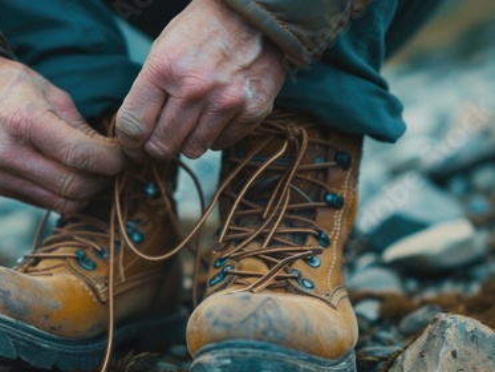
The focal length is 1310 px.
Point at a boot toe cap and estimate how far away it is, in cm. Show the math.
Position in the image: (275, 323)
Edges: (191, 318), (356, 328)
Apparent size = √((356 - 191)² + (328 - 318)²) = 165 px
Real size ≈ 10.2 cm
Depth = focal length · real size / apparent size = 1310 · 10.2 / 165 = 81.0 cm
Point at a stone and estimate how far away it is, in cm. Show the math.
Position in the image: (439, 247)
Edges: (382, 258), (489, 238)
Apparent size = √((489 - 382)² + (258 - 238)²) = 109 px
Real size ≈ 10.5 cm
Depth = focal length · real size / apparent size = 1310 · 10.5 / 109 = 126.2 cm
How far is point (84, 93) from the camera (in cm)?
100.8
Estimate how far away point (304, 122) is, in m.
0.950
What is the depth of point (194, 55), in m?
0.859
